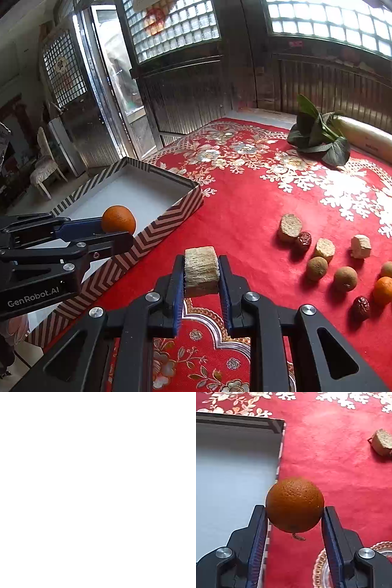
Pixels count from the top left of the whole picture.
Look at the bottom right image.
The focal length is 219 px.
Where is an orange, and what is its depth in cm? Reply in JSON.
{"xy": [294, 504], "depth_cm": 10.8}
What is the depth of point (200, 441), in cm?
24.3
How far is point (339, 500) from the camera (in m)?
0.218
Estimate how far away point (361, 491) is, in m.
0.228
